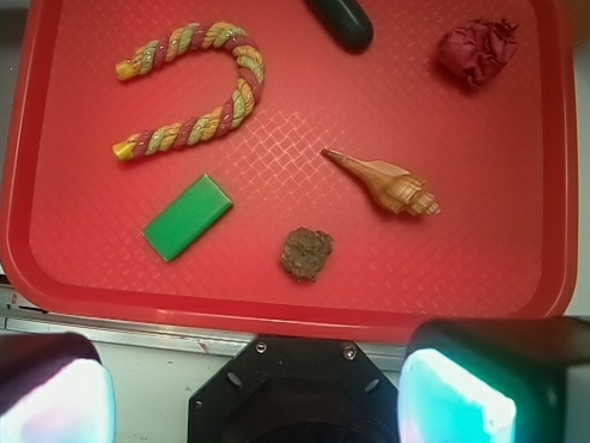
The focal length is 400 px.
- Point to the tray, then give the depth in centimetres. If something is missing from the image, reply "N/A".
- (x=274, y=296), 28.2 cm
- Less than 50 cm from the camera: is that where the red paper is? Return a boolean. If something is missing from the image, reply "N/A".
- true
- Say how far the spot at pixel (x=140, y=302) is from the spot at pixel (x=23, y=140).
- 15.2 cm
